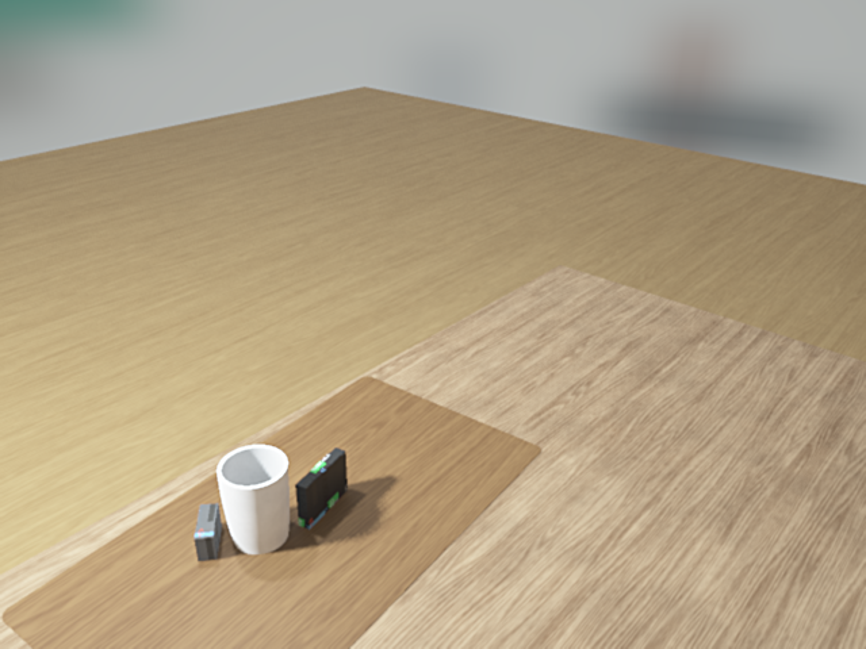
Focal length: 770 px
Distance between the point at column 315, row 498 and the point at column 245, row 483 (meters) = 0.087
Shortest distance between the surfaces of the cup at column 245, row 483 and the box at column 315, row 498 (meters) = 0.007
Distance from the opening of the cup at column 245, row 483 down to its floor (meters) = 0.102
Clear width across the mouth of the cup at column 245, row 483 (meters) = 0.071
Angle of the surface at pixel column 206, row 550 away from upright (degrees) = 0
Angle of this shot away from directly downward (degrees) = 62
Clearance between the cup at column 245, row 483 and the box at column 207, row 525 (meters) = 0.012
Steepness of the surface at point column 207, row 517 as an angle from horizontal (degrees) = 1
